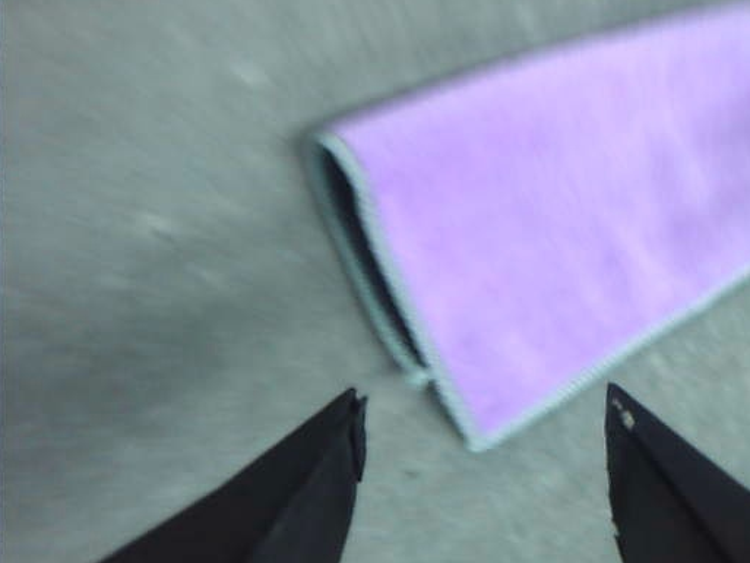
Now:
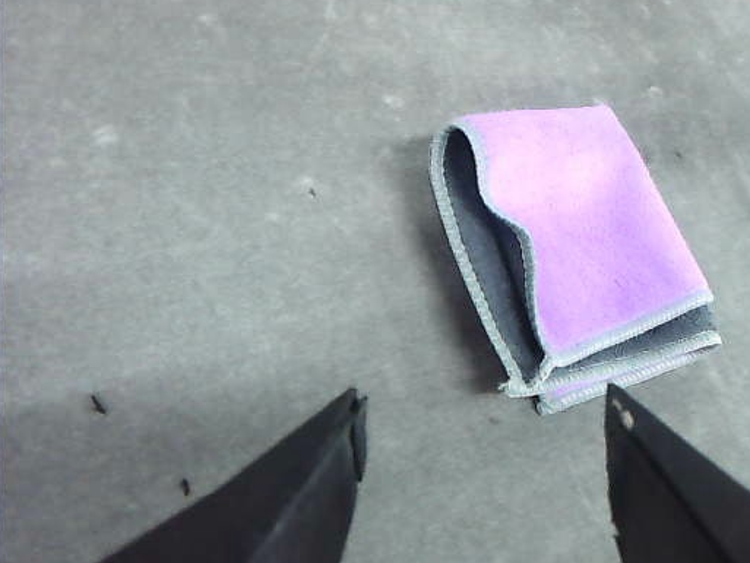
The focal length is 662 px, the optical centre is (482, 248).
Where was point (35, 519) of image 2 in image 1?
out of view
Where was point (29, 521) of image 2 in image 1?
out of view
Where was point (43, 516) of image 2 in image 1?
out of view
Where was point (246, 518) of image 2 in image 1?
on the gripper
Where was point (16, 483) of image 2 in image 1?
out of view
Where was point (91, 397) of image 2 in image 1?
out of view
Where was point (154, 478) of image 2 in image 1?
out of view
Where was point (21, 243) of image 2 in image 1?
out of view
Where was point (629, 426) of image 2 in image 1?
on the gripper
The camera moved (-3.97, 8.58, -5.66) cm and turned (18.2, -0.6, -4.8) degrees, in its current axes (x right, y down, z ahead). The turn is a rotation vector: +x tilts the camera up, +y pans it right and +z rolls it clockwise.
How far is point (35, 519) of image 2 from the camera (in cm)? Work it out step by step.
Same point in image 1: out of view, so can't triangulate
Depth by eye ≈ 19.8 cm
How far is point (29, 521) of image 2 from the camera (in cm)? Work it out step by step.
Same point in image 1: out of view, so can't triangulate
Depth by eye ≈ 19.7 cm
